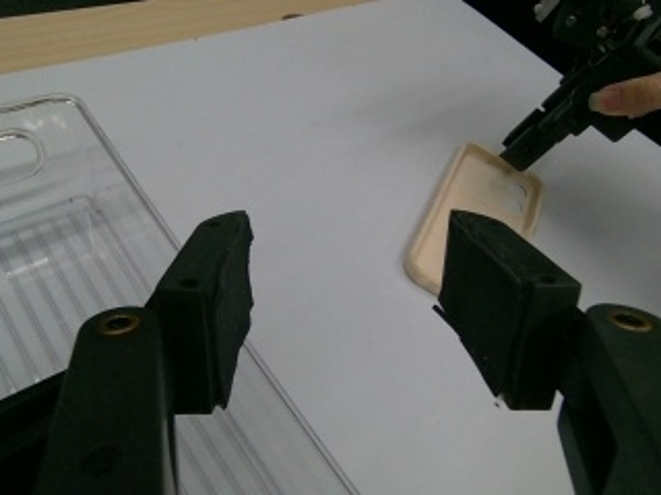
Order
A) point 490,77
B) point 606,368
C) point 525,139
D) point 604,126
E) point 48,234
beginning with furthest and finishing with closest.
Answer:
point 490,77, point 525,139, point 604,126, point 48,234, point 606,368

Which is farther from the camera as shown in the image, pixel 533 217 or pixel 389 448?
pixel 533 217

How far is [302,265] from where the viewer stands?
28.8 cm

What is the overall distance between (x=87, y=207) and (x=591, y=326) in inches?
10.74

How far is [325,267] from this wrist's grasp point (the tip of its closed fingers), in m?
0.181

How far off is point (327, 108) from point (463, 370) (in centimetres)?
24.0

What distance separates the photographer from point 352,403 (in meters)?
0.245

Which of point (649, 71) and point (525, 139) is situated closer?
point (649, 71)

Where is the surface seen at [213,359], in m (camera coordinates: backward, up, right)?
(-0.079, -0.020, -0.021)

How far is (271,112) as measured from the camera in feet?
1.195

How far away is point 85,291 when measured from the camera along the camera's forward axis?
0.237 meters

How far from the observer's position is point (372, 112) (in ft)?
1.319

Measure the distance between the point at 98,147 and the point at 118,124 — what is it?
10.8 cm

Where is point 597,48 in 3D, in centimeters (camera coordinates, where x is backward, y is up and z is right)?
(-30.3, 13.4, 17.9)

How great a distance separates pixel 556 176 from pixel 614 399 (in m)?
0.413

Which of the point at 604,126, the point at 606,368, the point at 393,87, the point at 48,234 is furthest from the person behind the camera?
the point at 393,87

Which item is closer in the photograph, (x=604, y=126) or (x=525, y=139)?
(x=604, y=126)

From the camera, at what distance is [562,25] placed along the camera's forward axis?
30.3 cm

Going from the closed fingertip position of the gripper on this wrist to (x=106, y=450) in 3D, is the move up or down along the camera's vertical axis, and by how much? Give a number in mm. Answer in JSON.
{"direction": "down", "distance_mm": 22}

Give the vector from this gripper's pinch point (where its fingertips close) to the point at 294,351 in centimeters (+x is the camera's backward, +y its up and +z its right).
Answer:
(-14.1, -5.7, -2.8)

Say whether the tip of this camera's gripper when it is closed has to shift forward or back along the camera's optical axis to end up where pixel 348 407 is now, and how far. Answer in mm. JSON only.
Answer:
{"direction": "forward", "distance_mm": 132}

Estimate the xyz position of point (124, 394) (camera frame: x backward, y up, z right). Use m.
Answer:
(-0.058, -0.019, -0.027)

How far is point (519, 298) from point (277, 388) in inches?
7.25

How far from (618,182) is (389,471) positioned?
1.252ft

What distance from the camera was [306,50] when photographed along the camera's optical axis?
16.90 inches

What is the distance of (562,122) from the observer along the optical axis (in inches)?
12.75

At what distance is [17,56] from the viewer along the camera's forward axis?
1.136ft
